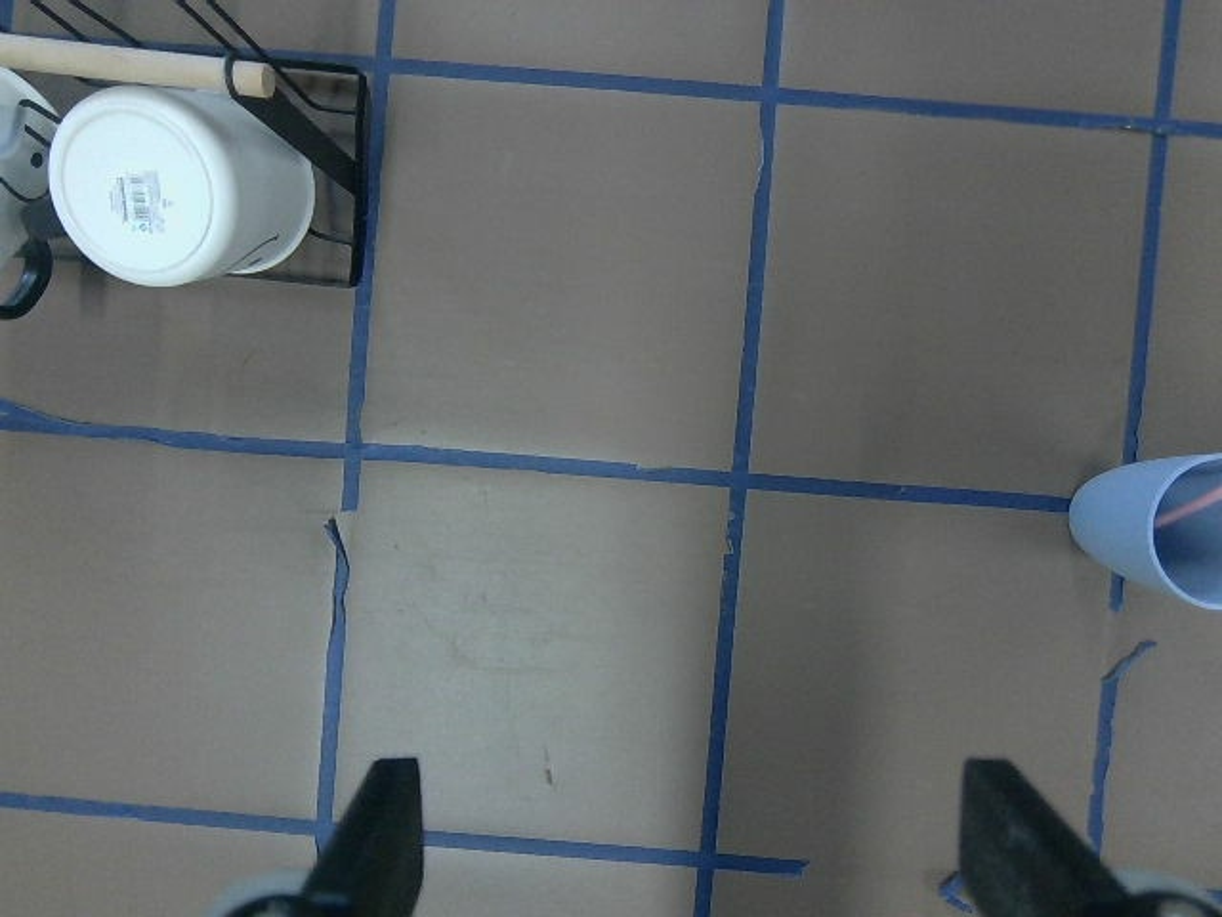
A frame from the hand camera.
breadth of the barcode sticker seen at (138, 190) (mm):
23
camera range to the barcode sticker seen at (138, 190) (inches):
15.5
